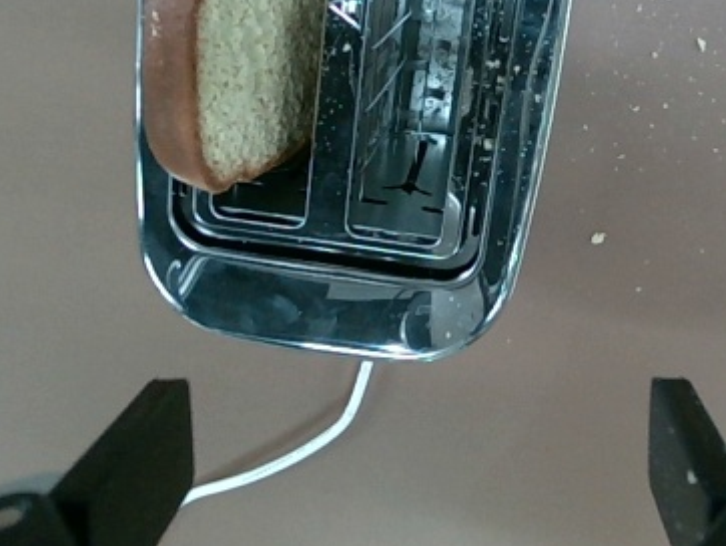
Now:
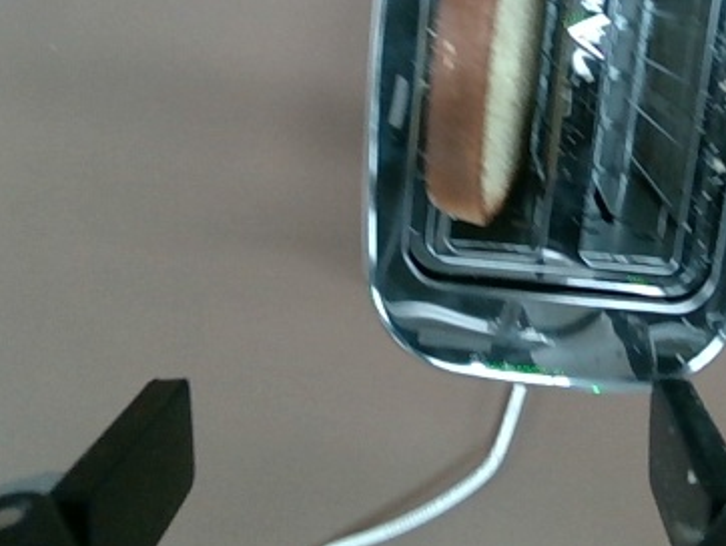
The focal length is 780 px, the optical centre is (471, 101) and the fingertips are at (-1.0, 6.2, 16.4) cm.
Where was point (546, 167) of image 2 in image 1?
[312, 137]
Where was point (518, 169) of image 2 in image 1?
[296, 137]
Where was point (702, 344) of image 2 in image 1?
[479, 316]
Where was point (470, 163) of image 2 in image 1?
[182, 132]
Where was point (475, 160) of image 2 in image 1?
[189, 129]
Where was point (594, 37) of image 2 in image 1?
[350, 6]
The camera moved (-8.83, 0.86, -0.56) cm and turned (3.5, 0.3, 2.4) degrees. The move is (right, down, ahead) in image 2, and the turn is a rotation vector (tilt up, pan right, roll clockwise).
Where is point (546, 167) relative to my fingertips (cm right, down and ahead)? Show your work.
In image 1: (312, 137)
Lens distortion: small
Without the rotation = (312, 137) rotated by (-3.5, -0.3, -2.4) degrees = (310, 192)
Parallax in x = 310 − 546 = -236 px
Pixels from centre = 310 − 471 = -161 px
Depth = (focal length × move right − pixels from centre × move ahead) ÷ parallax = (780 × (-8.83) − (-161) × (-0.56)) ÷ (-236) = (-6887.4 − 90.16) ÷ (-236) = -6977.56 ÷ (-236) = 29.6 cm
Right of the camera = (x − centre x) × depth ÷ focal length = (546 − 471) × 29.6 ÷ 780 = 2.8 cm
Down from the camera = (y − centre y) × depth ÷ focal length = (167 − 101) × 29.6 ÷ 780 = 2.5 cm
Offset = (right, down, depth) − fingertips = (2.8, 2.5, 29.6) − (-1.0, 6.2, 16.4) = (3.8, -3.7, 13.2) cm
If I closed now, would that point be between the fingertips? no
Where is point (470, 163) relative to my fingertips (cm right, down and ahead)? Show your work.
In image 1: (182, 132)
Lens distortion: small
Without the rotation = (182, 132) rotated by (-3.5, -0.3, -2.4) degrees = (179, 192)
Parallax in x = 179 − 470 = -291 px
Pixels from centre = 179 − 471 = -292 px
Depth = (focal length × move right − pixels from centre × move ahead) ÷ parallax = (780 × (-8.83) − (-292) × (-0.56)) ÷ (-291) = (-6887.4 − 163.52) ÷ (-291) = -7050.92 ÷ (-291) = 24.2 cm
Right of the camera = (x − centre x) × depth ÷ focal length = (470 − 471) × 24.2 ÷ 780 = 0.0 cm
Down from the camera = (y − centre y) × depth ÷ focal length = (163 − 101) × 24.2 ÷ 780 = 1.9 cm
Offset = (right, down, depth) − fingertips = (0.0, 1.9, 24.2) − (-1.0, 6.2, 16.4) = (1.0, -4.3, 7.8) cm
If I closed now, would that point be between the fingertips? no
